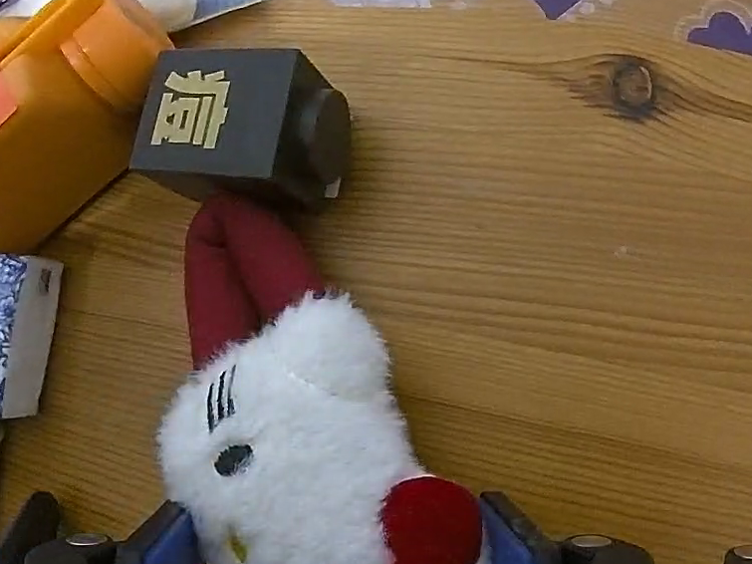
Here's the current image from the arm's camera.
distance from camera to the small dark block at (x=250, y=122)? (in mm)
158mm
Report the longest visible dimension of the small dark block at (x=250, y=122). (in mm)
49mm
